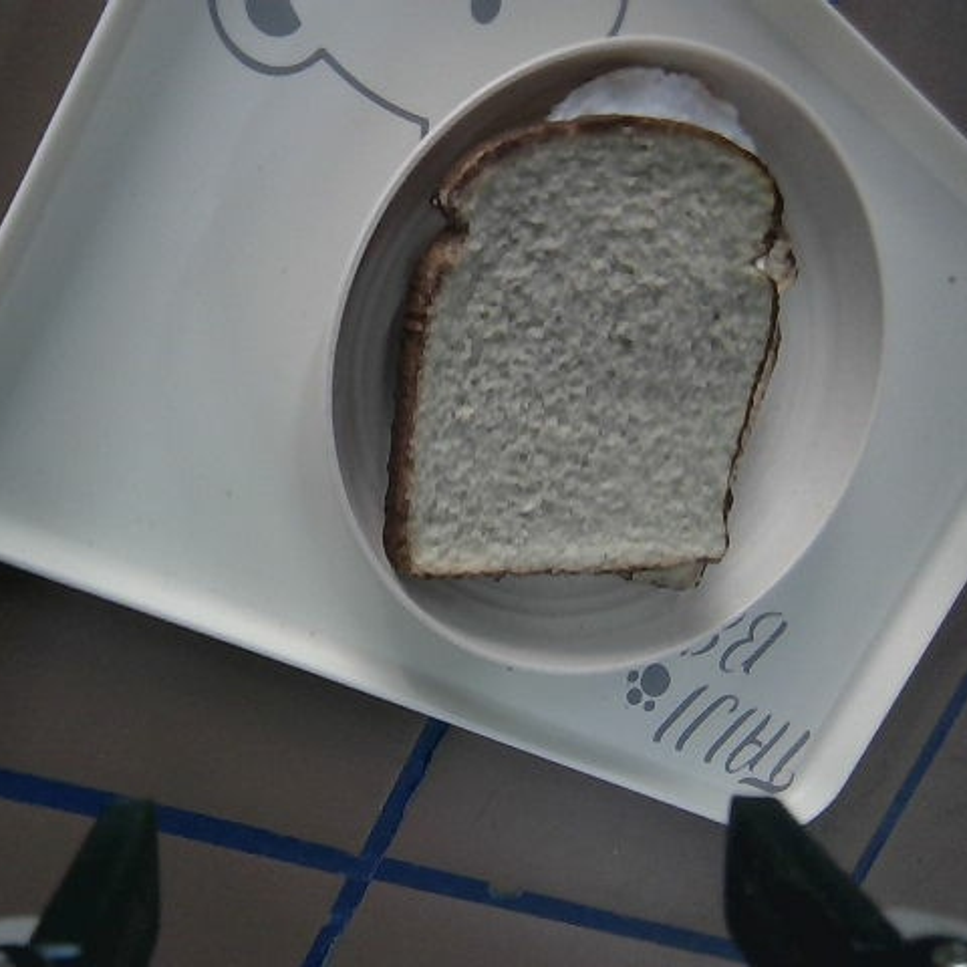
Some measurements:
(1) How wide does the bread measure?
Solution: 10 centimetres
